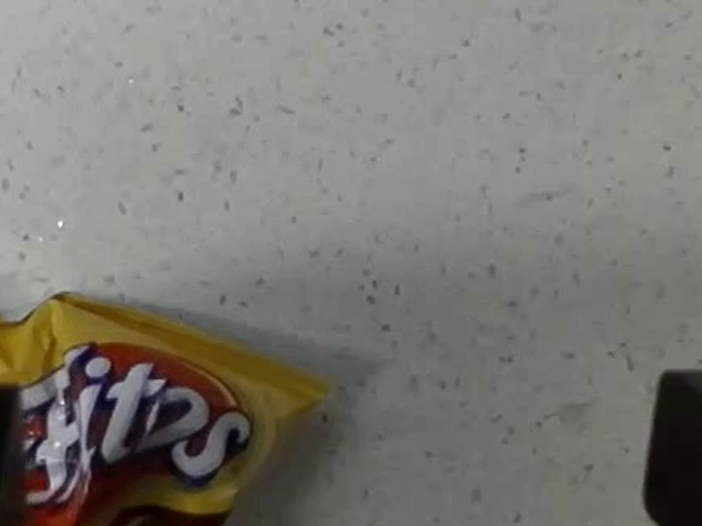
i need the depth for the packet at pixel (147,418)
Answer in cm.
31.3 centimeters
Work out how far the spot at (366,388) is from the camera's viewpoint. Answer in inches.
14.7 inches
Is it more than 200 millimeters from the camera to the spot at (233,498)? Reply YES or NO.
YES
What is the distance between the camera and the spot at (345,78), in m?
0.352 meters
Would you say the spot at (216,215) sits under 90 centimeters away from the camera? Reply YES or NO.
YES
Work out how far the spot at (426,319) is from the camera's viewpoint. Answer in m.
0.373 meters
